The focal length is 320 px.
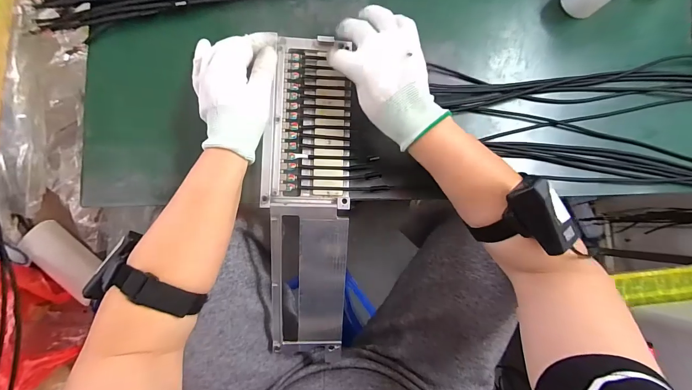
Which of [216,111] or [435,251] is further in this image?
[435,251]

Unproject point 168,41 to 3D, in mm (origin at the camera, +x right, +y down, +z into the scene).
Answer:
(-202, -174, 362)

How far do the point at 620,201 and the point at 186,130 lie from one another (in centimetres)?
127.3

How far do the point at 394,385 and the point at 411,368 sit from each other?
34 millimetres

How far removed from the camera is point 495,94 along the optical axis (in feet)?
1.290

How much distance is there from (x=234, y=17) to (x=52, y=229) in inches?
23.50

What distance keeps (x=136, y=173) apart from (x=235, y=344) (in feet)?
0.750

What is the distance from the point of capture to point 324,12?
0.387 metres

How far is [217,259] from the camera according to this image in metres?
0.315

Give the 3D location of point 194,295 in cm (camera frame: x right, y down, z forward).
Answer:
(-14.0, 9.3, 29.3)

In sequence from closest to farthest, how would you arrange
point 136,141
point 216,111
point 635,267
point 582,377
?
1. point 582,377
2. point 216,111
3. point 136,141
4. point 635,267

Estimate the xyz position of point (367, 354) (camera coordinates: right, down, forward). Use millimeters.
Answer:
(32, 236, 471)

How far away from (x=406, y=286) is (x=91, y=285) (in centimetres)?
38.1

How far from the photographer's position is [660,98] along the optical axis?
430 millimetres

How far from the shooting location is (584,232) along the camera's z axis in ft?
4.022

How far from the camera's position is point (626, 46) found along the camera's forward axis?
417 millimetres

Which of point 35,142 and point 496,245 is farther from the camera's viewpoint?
point 35,142

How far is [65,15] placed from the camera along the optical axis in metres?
0.360

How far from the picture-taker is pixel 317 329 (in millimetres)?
401

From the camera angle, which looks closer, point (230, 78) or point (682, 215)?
point (230, 78)

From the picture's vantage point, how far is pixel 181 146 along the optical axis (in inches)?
14.13

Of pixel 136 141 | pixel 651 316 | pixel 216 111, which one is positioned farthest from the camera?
pixel 651 316
